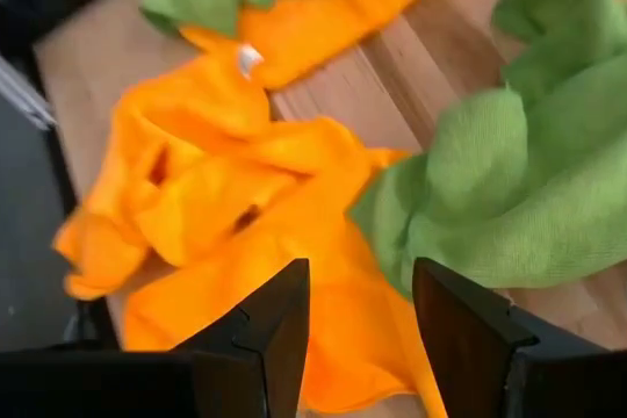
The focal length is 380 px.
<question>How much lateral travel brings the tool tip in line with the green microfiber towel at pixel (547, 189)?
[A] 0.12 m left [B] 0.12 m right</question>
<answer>[B]</answer>
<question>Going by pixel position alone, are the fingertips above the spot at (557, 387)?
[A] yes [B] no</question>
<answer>[A]</answer>
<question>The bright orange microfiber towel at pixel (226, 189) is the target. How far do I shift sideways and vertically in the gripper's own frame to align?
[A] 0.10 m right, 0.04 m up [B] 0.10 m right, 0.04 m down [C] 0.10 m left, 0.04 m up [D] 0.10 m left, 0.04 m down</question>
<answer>[D]</answer>
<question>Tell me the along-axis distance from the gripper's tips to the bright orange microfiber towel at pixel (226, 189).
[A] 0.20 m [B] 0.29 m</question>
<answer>[A]</answer>
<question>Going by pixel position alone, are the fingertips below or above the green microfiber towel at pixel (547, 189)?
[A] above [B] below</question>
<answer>[B]</answer>
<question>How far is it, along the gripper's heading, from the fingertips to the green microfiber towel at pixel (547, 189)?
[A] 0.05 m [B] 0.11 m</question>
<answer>[B]</answer>
